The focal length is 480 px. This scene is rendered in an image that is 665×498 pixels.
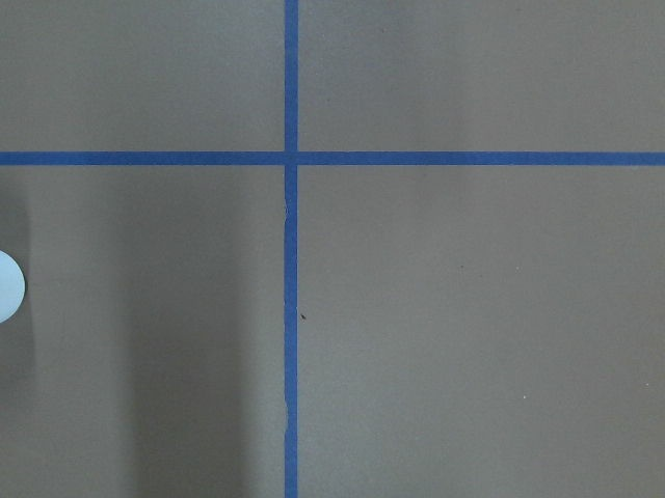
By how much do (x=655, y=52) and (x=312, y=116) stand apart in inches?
10.97

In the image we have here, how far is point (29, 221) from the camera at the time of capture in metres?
0.359

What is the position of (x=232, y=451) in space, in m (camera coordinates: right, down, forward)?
(-0.078, 0.159, 0.371)

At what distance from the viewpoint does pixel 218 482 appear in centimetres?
37.1

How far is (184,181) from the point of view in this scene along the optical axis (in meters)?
0.364

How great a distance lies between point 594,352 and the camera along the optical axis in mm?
383

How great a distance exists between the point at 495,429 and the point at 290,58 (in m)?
0.331

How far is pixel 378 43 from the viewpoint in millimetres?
369

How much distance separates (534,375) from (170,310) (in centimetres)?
28.9

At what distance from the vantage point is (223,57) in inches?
14.32

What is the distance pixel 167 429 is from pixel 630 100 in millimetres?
445

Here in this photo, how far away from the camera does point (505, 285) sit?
1.241 feet

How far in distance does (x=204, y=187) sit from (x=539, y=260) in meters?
0.268

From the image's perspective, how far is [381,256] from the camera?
373mm

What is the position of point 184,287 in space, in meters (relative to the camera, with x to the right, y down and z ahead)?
(-0.113, 0.031, 0.366)

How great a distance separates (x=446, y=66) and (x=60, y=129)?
29.7 centimetres

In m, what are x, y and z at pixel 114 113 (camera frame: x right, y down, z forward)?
(-0.164, -0.101, 0.361)

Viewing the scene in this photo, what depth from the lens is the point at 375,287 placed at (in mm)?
373
